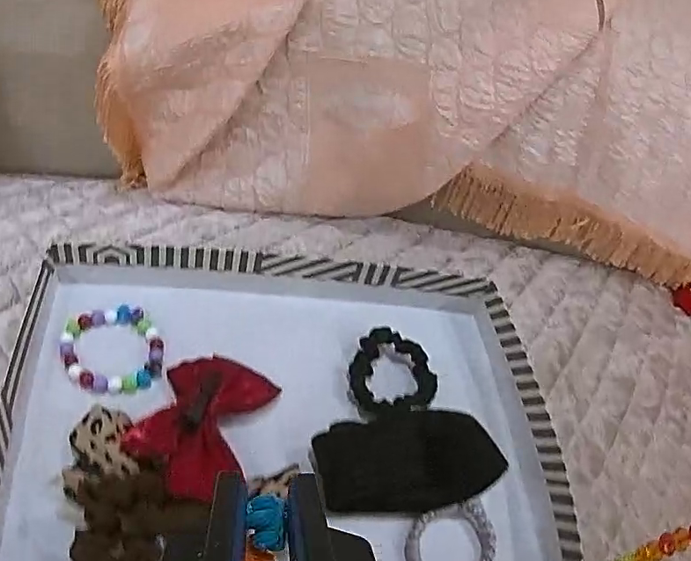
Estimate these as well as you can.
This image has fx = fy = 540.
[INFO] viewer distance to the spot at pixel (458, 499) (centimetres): 29.3
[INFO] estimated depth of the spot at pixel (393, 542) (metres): 0.281
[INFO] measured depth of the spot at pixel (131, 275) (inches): 14.2
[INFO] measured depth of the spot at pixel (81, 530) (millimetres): 208
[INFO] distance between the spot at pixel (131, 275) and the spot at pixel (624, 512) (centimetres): 40.0
